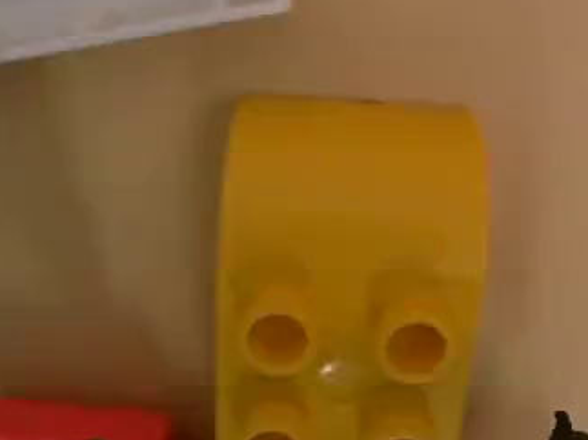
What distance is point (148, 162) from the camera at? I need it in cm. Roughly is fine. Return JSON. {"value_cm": 10}
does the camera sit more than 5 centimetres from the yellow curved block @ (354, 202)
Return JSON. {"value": true}
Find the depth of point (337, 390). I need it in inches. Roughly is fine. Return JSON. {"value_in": 4}
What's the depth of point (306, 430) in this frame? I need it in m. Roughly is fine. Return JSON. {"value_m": 0.09}
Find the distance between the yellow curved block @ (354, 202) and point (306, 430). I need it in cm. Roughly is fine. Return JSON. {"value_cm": 3}
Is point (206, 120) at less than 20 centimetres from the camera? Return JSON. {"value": true}
